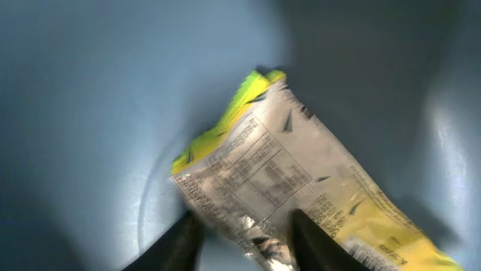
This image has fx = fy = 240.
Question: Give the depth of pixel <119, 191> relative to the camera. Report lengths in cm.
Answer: 8.9 centimetres

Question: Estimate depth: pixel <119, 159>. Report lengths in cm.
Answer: 8.7 centimetres

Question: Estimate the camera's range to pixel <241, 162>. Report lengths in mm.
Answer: 86 millimetres

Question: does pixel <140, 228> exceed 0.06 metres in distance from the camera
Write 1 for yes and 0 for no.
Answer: 1

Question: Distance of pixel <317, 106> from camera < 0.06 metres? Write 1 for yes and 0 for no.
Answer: 0

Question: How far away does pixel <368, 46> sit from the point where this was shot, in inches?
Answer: 3.6 inches

